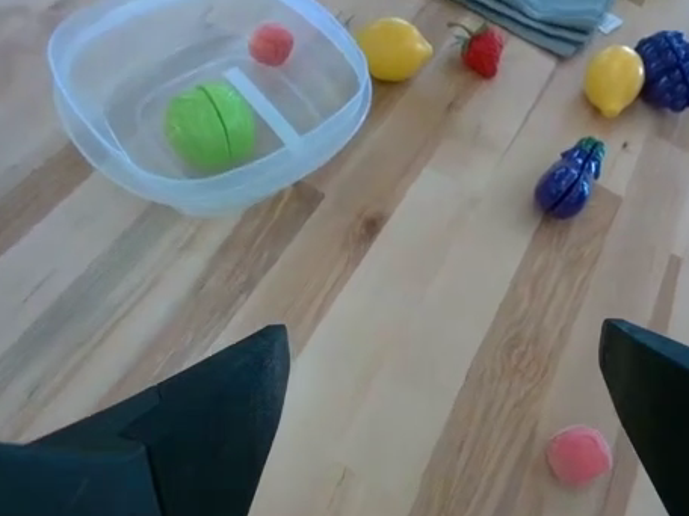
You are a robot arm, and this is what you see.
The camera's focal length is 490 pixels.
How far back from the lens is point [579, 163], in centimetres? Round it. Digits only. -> 31
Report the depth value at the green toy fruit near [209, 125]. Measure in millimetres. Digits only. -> 293
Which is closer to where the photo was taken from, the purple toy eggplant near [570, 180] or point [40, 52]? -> purple toy eggplant near [570, 180]
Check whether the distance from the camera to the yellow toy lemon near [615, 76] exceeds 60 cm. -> no
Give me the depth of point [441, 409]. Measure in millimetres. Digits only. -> 266
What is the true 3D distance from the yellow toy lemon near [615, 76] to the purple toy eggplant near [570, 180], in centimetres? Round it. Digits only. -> 11
